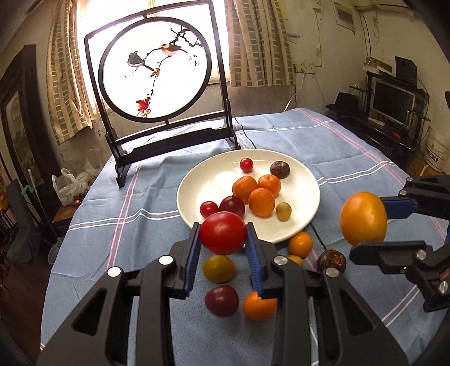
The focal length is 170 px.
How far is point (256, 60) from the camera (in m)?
0.78
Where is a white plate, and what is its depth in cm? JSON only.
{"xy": [210, 181], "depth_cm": 36.3}
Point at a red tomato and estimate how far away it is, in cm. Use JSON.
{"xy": [222, 231], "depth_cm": 10.3}
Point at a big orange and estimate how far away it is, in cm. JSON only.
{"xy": [363, 219], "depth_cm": 7.6}
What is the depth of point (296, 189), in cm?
31.0
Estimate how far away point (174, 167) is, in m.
0.45
